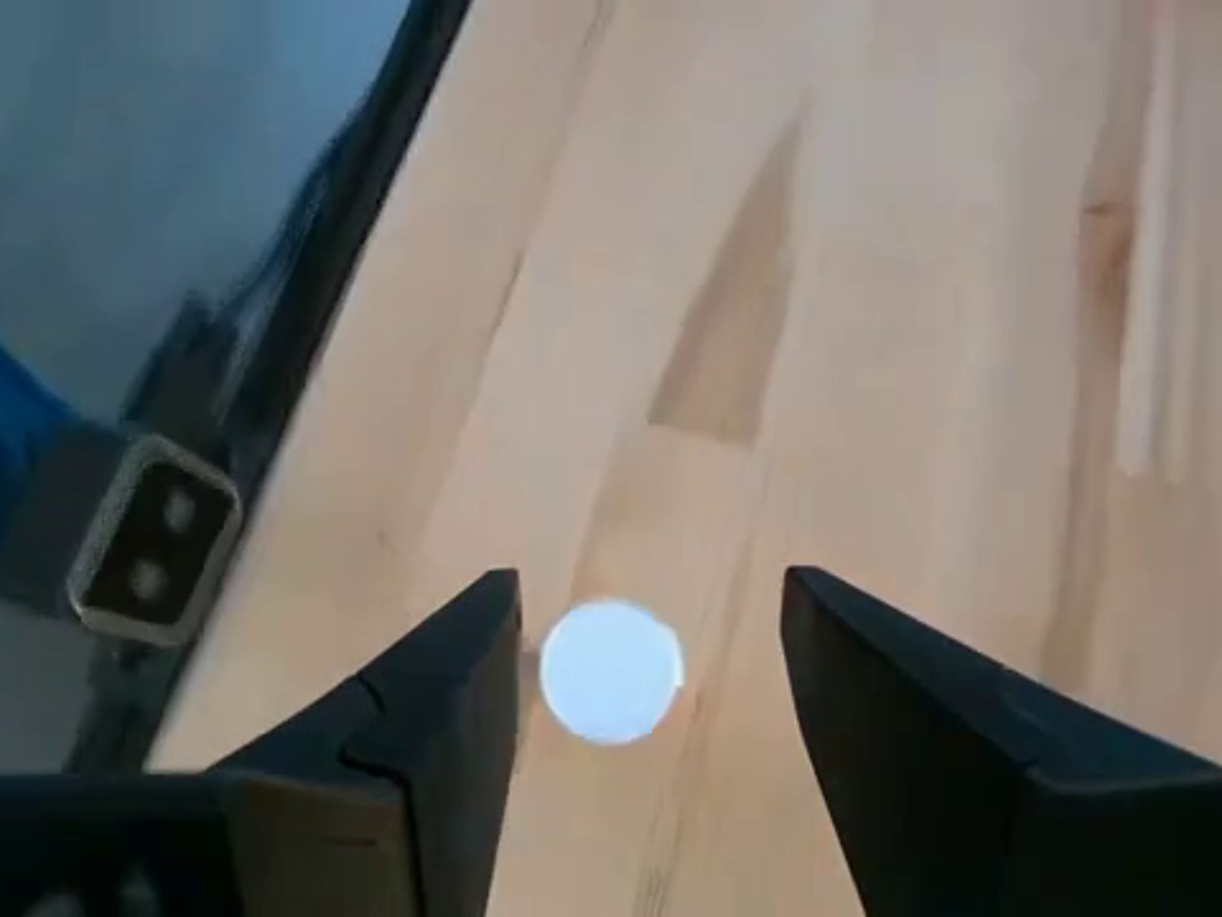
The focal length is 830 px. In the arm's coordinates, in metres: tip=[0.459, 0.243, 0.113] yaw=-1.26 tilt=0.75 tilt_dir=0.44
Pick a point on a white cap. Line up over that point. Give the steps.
White cap: pixel (609, 668)
Spot straight below the gripper: (677, 692)
Gap right in the picture ≈ -0.017 m
Gap up in the picture ≈ 0.006 m
Picture right, in the arm's axes = (cos(yaw), sin(yaw)) = (cos(-1.26), sin(-1.26)) = (0.306, -0.952)
Picture up, in the arm's axes = (-sin(yaw), cos(yaw)) = (0.952, 0.306)
Move = gap right × picture right + gap up × picture up = -0.017 × (0.306, -0.952) + 0.006 × (0.952, 0.306) = (0.001, 0.018) m
Target = tip + move = (0.459, 0.243) + (0.001, 0.018) = (0.460, 0.261) m
Length of the move = √(0.001² + 0.018²) = 0.018 m
Lined up to begin with (within 0.02 m)? 0.018 < 0.02, so yes
